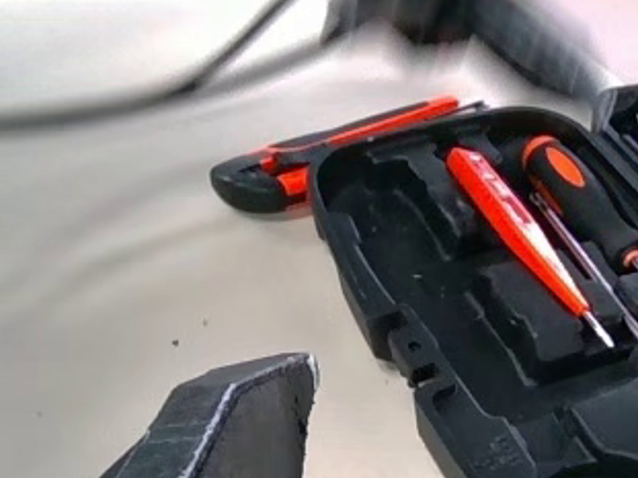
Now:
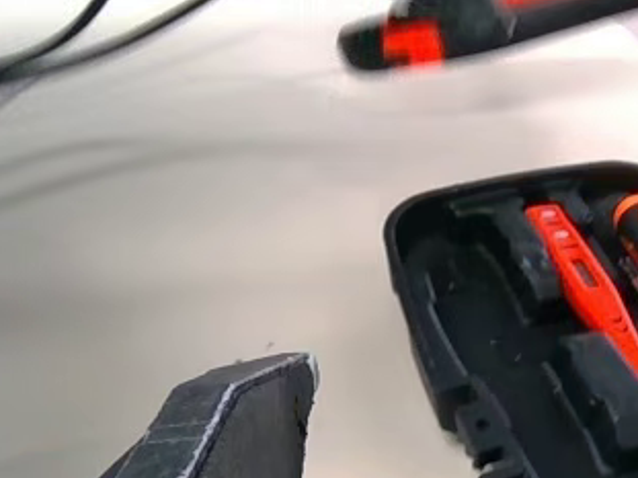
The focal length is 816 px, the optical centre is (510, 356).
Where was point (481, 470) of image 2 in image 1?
[415, 387]
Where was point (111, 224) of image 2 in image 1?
[28, 189]
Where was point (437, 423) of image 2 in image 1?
[370, 348]
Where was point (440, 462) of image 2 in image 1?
[377, 387]
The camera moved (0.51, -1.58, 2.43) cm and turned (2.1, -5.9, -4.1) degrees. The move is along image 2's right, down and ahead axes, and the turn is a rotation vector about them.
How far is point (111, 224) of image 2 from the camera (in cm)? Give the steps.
Same point in image 1: (28, 189)
Lens distortion: small
Without the rotation = (28, 189) rotated by (-2.1, 5.9, 4.1) degrees = (149, 199)
Shift in x = 149 - 111 = 38 px
Pixels from centre = 149 - 510 = -361 px
Depth = (focal length × move right - pixels from centre × move ahead) / shift = (816 × 0.51 - (-361) × 2.43) / 38 = (416.16 - (-877.23)) / 38 = 1293.39 / 38 = 34.0 cm
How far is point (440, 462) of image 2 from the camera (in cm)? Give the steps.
Same point in image 1: (377, 387)
Lens distortion: small
Without the rotation = (377, 387) rotated by (-2.1, 5.9, 4.1) degrees = (459, 410)
Shift in y = 410 - 462 = -52 px
Pixels from centre = 410 - 356 = 54 px
Depth = (focal length × move down - pixels from centre × move ahead) / shift = (816 × (-1.58) - 54 × 2.43) / (-52) = (-1289.28 - 131.22) / (-52) = -1420.5 / (-52) = 27.3 cm
